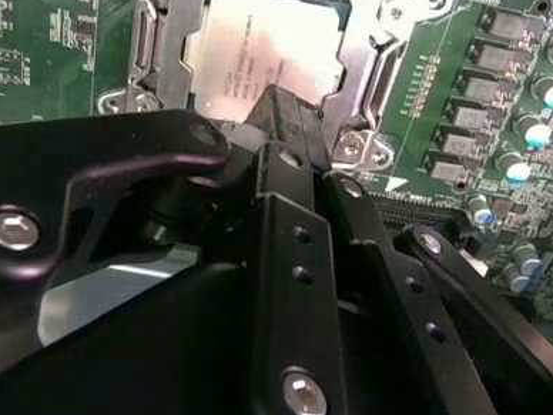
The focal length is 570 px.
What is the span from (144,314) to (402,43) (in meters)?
0.13

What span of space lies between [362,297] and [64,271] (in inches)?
2.04

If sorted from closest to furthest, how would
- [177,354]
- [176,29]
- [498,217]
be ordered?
[177,354], [176,29], [498,217]

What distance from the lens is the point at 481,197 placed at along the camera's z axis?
21.2 centimetres

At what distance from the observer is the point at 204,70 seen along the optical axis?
0.17 meters

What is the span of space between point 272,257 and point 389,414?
0.03 m

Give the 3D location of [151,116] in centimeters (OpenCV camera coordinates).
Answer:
(-2.5, -1.8, 11.0)

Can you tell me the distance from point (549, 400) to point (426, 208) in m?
0.12

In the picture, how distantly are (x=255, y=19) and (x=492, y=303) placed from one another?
10.1 centimetres

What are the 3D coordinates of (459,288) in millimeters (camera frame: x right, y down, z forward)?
(36, 16, 114)

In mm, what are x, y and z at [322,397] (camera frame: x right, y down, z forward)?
(5, 22, 69)

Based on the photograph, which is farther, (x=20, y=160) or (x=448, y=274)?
(x=448, y=274)

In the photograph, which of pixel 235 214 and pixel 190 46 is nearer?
pixel 235 214

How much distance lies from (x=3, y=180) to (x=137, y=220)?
3.4 centimetres

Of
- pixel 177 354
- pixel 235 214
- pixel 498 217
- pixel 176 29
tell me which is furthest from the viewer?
pixel 498 217

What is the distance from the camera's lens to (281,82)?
0.18 m

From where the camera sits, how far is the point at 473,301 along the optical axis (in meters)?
0.11

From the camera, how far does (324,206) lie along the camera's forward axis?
0.408 feet

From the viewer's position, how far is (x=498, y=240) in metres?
0.22

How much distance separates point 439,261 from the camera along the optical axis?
0.12 meters

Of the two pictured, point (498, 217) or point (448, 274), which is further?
point (498, 217)

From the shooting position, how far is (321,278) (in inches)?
3.50

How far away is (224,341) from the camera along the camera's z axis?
0.08m
